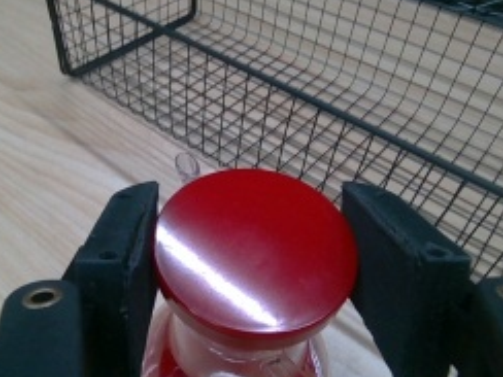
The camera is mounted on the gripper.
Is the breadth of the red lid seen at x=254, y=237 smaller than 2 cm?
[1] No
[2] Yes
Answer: [1] No
